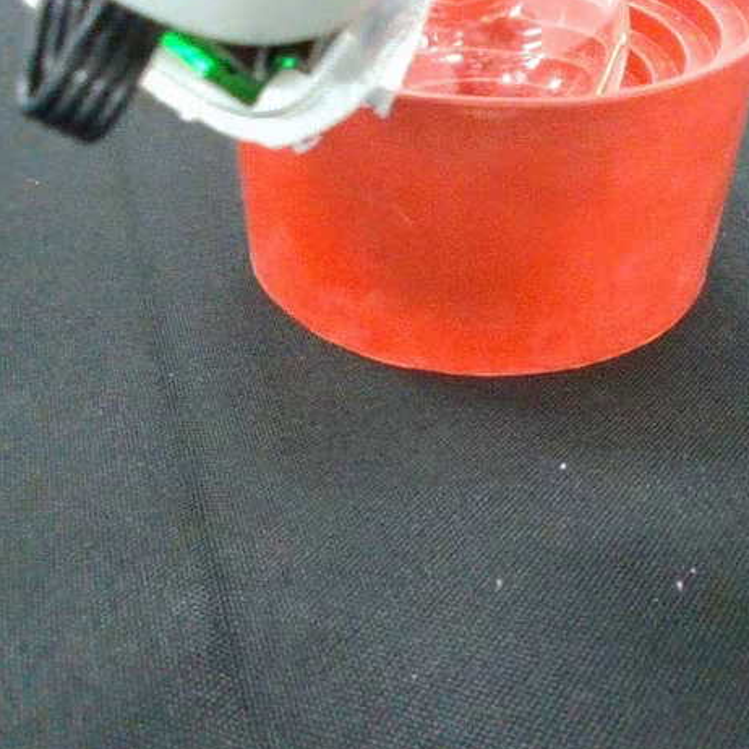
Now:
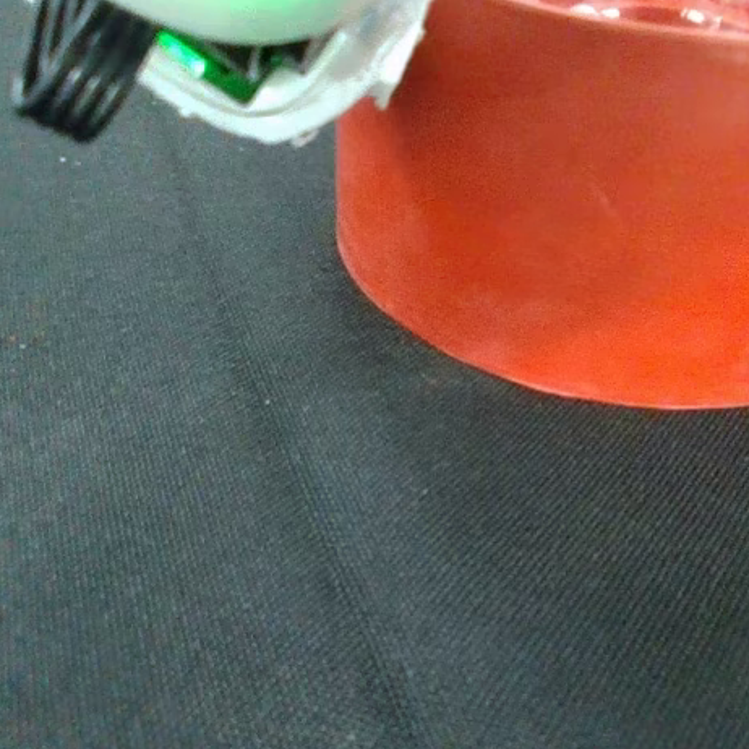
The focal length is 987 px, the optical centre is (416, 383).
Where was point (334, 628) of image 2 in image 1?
[190, 534]
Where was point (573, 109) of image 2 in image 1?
[371, 151]
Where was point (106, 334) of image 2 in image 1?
[55, 325]
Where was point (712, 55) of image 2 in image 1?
[459, 112]
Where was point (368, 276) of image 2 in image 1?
[264, 274]
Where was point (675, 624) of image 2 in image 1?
[439, 531]
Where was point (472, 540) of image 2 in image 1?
[304, 474]
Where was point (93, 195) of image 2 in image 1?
[59, 212]
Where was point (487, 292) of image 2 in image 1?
[338, 287]
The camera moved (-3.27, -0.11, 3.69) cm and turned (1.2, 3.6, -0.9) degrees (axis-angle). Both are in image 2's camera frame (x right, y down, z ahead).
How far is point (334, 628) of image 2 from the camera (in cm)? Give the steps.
In image 1: (190, 534)
Lens distortion: small
Corrected for the turn = (190, 534) rotated by (-1.2, -3.6, 0.9) degrees = (120, 554)
Shift in x = 120 - 334 = -214 px
Pixels from centre = 120 - 416 = -296 px
Depth = (focal length * move right - pixels from centre * move ahead) / shift = (987 * (-3.27) - (-296) * 3.69) / (-214) = (-3227.49 - (-1092.24)) / (-214) = -2135.25 / (-214) = 10.0 cm
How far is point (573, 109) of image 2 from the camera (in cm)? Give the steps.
In image 1: (371, 151)
Lens distortion: small
Corrected for the turn = (371, 151) rotated by (-1.2, -3.6, 0.9) degrees = (312, 171)
Shift in x = 312 - 573 = -261 px
Pixels from centre = 312 - 416 = -104 px
Depth = (focal length * move right - pixels from centre * move ahead) / shift = (987 * (-3.27) - (-104) * 3.69) / (-261) = (-3227.49 - (-383.76)) / (-261) = -2843.73 / (-261) = 10.9 cm
